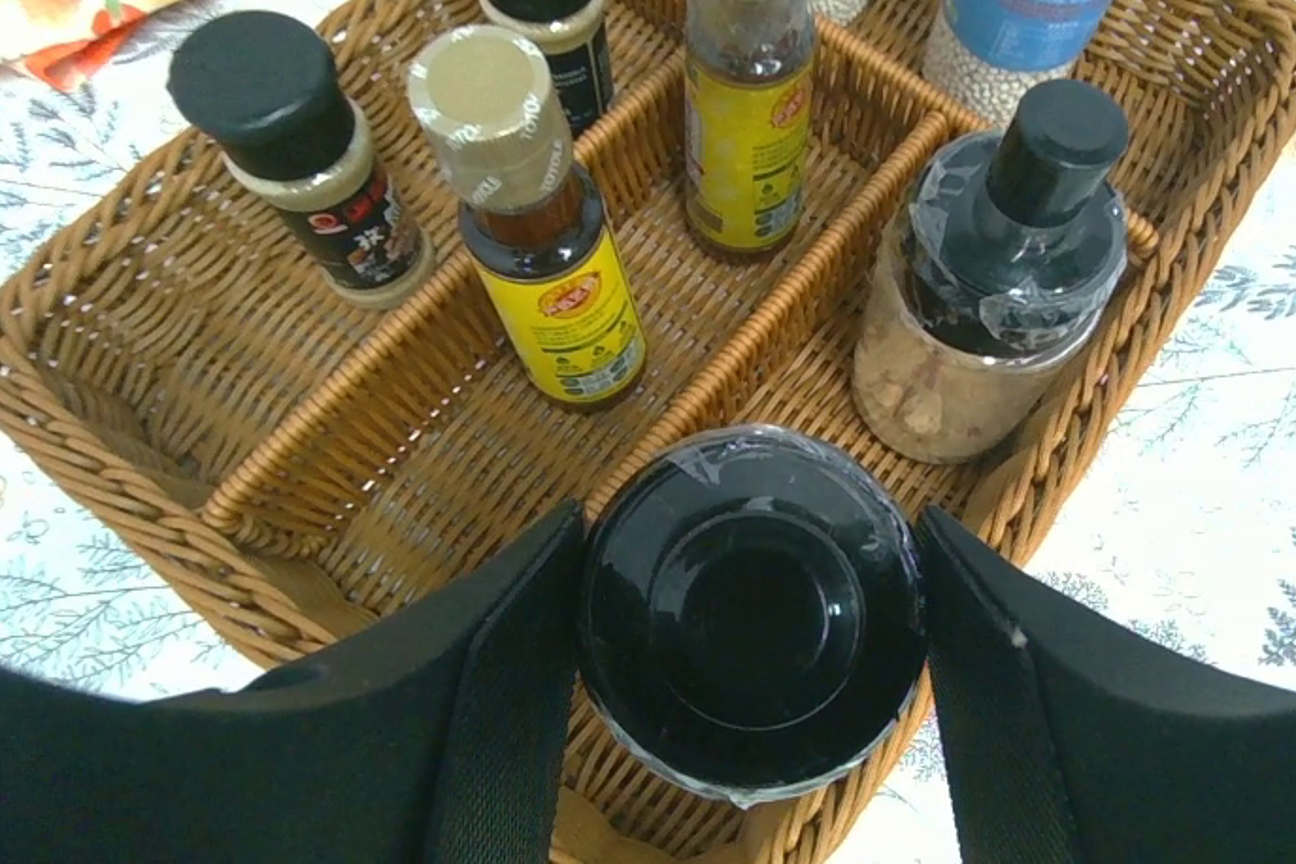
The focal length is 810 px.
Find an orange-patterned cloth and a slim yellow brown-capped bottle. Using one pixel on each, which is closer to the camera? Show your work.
Orange-patterned cloth: at (57, 10), depth ≈ 32.1 cm
Slim yellow brown-capped bottle: at (534, 227), depth ≈ 18.9 cm
Compare the depths: 18.9 < 32.1
Answer: slim yellow brown-capped bottle
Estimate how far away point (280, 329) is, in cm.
30.0
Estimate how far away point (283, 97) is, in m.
0.21
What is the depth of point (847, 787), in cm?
21.1
